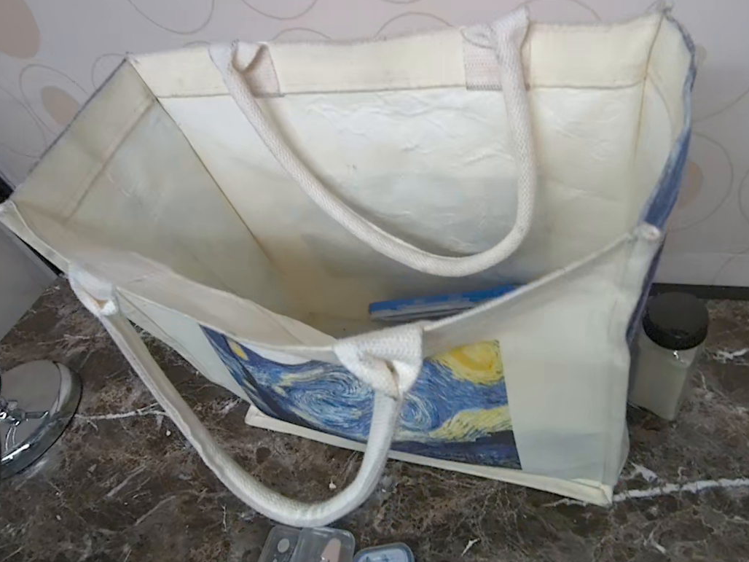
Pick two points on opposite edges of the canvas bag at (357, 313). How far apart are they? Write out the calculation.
True size ≈ 24.3 cm
Opposite edges: (336, 43), (372, 493)
Size in the image = sqrt((372 - 336)^2 + (493 - 43)^2) = 451 px
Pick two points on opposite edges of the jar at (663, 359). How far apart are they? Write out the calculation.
True size ≈ 10.1 cm
Opposite edges: (647, 410), (685, 293)
Size in the image = sqrt((685 - 647)^2 + (410 - 293)^2) = 123 px
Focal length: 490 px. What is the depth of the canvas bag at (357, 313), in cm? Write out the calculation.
Depth = focal length * true size / size in the image = 490 * 24.3 / 451 = 26.4 cm
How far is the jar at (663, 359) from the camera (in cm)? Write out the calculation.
Depth = focal length * true size / size in the image = 490 * 10.1 / 123 = 40.2 cm
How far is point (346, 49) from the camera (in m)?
0.289
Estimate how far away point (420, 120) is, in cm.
30.6
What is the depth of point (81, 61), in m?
0.521
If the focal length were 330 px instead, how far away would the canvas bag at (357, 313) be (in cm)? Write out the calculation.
Depth = focal length * true size / size in the image = 330 * 24.3 / 451 = 17.8 cm
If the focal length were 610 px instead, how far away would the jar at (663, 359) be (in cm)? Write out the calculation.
Depth = focal length * true size / size in the image = 610 * 10.1 / 123 = 50.1 cm
